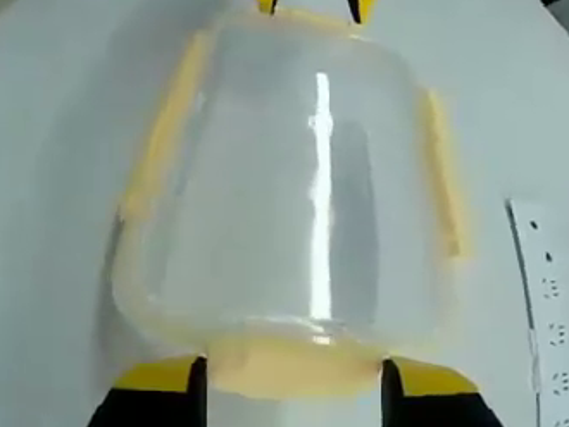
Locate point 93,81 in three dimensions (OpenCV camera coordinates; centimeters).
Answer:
(-15.7, -10.7, 25.5)

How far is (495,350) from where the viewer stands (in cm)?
21.8

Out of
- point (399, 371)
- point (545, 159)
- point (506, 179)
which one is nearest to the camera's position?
point (399, 371)

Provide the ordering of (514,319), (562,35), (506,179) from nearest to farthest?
(514,319)
(506,179)
(562,35)

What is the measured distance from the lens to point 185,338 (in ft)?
0.60

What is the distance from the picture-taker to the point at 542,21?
2.279ft

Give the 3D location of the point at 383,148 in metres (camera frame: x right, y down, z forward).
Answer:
(0.080, -0.052, 0.284)

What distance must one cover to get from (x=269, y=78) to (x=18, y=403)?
0.986 feet

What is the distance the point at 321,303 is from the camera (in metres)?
0.21

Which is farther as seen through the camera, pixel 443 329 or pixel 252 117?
pixel 252 117

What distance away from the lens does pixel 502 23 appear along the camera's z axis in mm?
553

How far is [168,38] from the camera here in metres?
0.30

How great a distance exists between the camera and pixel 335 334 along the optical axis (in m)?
0.20

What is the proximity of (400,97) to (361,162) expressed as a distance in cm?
10.5

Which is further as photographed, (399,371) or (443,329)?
(443,329)

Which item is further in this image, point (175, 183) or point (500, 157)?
point (500, 157)

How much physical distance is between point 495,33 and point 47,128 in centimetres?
66.5

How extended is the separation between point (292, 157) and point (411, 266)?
0.11m

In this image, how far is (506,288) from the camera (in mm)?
246

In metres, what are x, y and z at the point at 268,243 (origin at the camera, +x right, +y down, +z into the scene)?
(-0.010, 0.018, 0.221)

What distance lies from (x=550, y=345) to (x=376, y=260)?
17.9cm

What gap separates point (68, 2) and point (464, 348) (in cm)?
49.9

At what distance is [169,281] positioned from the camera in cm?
19.7
